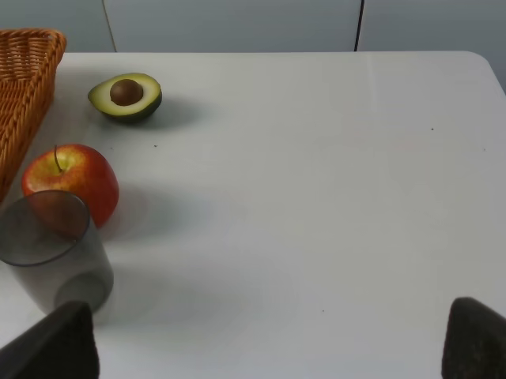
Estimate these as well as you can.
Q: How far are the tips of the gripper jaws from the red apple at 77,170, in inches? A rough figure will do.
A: About 13 in
